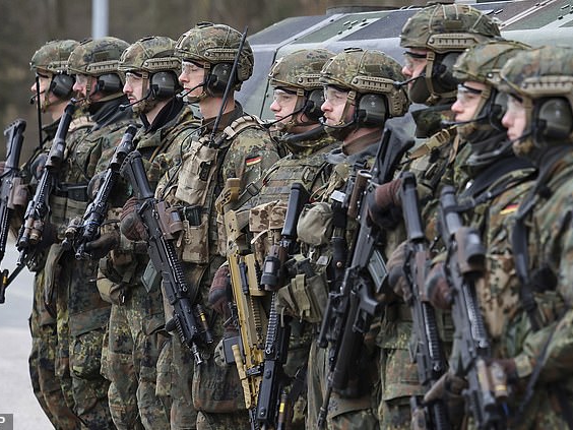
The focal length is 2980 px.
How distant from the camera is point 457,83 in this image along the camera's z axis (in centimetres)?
1248

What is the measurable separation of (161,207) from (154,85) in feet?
5.48

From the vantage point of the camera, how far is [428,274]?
34.6ft

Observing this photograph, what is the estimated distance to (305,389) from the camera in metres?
14.2

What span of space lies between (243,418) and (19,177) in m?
5.20

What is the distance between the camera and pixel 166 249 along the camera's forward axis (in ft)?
53.3

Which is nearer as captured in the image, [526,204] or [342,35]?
[526,204]

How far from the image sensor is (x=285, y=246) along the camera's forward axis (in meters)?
13.7

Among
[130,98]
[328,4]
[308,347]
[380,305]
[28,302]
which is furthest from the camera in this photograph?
[328,4]

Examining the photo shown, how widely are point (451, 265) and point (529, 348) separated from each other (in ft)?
1.98

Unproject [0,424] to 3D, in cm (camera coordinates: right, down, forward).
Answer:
(-203, 149, 2116)

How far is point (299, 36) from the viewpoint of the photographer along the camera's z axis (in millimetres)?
21625

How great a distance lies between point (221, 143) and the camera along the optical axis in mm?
15782

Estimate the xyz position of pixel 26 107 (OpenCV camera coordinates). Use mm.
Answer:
(-5773, -2395, 66324)

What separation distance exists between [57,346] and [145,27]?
4657 centimetres

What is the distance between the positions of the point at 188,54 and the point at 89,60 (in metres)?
3.81

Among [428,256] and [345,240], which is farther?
[345,240]

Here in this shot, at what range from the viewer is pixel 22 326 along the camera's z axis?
97.5ft

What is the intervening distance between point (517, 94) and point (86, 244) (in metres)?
7.66

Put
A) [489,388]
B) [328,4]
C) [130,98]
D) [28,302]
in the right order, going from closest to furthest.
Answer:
[489,388], [130,98], [28,302], [328,4]

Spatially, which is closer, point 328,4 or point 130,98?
point 130,98

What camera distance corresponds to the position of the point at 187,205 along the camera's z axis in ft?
52.8

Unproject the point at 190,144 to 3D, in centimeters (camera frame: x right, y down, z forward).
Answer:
(-53, -39, 1652)
